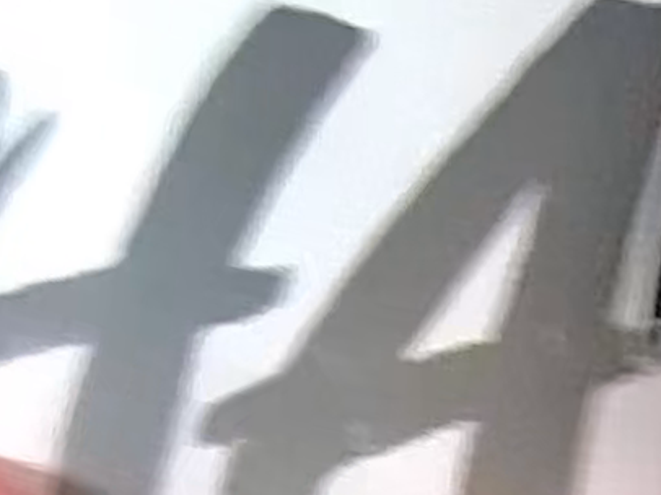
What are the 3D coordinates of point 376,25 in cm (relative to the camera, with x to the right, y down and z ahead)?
(0.3, -1.6, 8.2)

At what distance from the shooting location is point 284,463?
0.07 m

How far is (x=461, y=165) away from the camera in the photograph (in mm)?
79

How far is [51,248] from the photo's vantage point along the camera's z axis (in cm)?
7.9

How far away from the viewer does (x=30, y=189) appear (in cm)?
8.1

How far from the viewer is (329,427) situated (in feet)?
0.24

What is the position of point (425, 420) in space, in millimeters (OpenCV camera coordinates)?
(6, 11, 73)

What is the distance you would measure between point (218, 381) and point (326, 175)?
0.050 ft

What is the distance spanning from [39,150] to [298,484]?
0.03 meters

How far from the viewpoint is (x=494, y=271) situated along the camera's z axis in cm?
7.7

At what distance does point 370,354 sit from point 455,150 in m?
0.01

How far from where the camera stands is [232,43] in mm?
82

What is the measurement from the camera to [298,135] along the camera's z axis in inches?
3.13

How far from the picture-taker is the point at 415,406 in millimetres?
74

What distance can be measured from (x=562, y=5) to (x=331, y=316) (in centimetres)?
2.7

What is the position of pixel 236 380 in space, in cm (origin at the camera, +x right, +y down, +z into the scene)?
(-0.6, 0.8, 7.5)
